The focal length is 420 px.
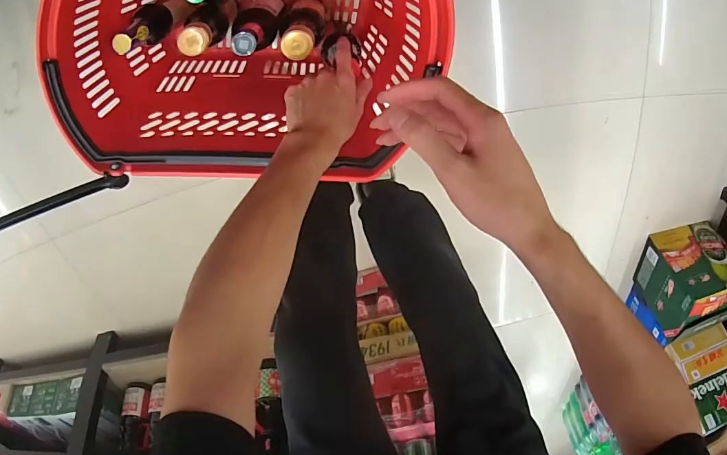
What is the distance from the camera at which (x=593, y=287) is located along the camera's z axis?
0.261 meters

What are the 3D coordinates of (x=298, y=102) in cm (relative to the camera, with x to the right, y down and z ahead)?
(-7.2, -14.0, 45.5)

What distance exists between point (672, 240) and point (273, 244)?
128.0cm

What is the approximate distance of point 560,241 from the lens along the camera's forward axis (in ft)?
0.892

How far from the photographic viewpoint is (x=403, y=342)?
3.036 ft

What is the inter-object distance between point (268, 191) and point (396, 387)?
0.624 meters

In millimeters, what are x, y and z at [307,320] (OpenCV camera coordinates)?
(-70, 114, 513)

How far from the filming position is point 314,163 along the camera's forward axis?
0.402 m

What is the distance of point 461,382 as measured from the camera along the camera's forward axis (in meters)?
0.510

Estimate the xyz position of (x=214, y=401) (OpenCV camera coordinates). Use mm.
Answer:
(-97, 110, 244)

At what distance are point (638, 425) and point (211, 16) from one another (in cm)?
64.7

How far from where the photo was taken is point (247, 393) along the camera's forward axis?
0.268 meters

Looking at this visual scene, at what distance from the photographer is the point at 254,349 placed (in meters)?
0.290

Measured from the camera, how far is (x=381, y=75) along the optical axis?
0.575 meters

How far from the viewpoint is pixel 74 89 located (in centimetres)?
42.0

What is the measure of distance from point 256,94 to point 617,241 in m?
1.093
